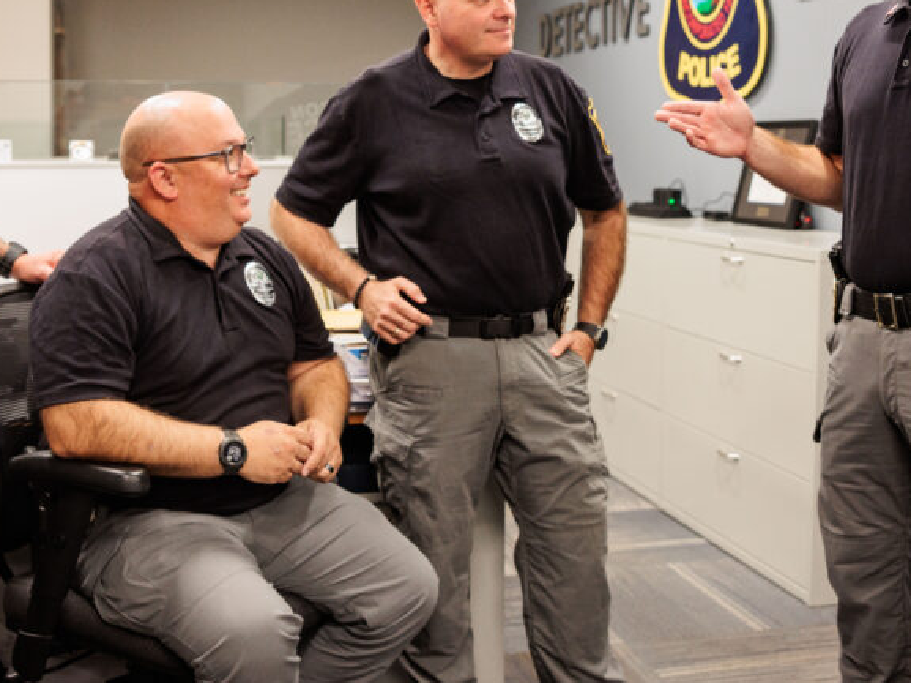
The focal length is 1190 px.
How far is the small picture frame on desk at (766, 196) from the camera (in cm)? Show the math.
Endpoints: (773, 120), (773, 228)
True span: about 35.2 cm
Span in pixels = 228 - 120 = 108 px
Depth = focal length * true span / span in pixels = 1190 * 35.2 / 108 = 387.9 cm
